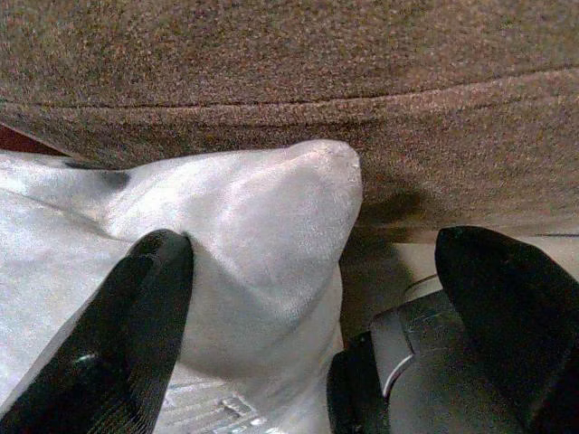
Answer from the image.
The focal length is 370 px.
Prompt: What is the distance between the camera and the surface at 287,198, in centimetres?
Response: 9.4 cm

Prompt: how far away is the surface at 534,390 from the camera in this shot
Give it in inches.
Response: 2.6 in

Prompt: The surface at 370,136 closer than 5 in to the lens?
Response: yes

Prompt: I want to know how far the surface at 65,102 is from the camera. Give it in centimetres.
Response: 11.2 cm

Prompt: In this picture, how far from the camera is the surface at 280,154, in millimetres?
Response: 98 mm

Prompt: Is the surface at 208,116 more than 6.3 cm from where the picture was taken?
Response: yes

